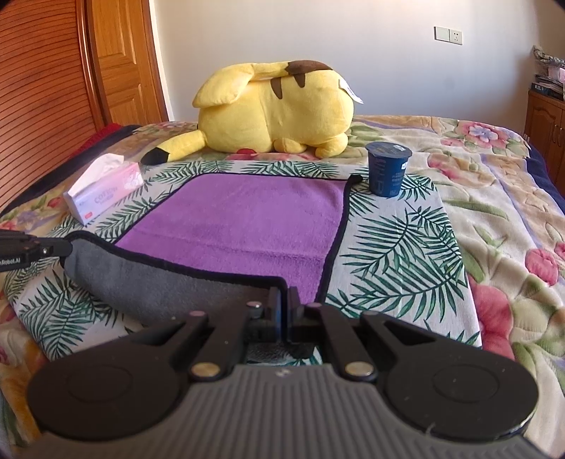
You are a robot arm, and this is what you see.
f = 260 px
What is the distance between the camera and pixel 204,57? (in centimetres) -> 141.1 centimetres.
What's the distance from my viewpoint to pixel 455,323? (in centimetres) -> 18.4 centimetres.
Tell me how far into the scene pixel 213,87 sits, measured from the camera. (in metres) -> 0.511 metres.
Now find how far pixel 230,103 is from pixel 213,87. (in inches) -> 2.3 inches.
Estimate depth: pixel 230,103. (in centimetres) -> 52.0 centimetres.
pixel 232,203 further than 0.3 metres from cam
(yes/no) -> Yes.
